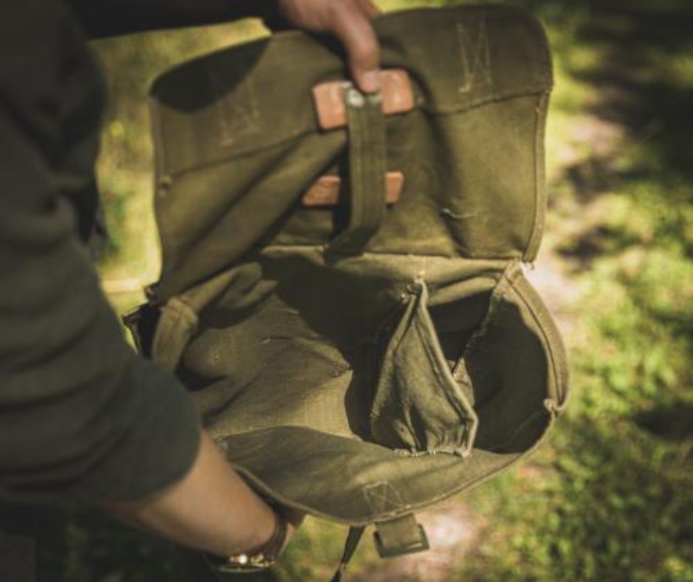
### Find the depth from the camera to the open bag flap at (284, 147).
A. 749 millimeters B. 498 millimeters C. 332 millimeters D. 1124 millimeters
A

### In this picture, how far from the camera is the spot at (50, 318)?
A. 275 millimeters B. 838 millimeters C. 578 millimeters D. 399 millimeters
C

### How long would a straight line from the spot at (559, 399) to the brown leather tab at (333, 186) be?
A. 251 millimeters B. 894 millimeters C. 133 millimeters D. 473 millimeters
A

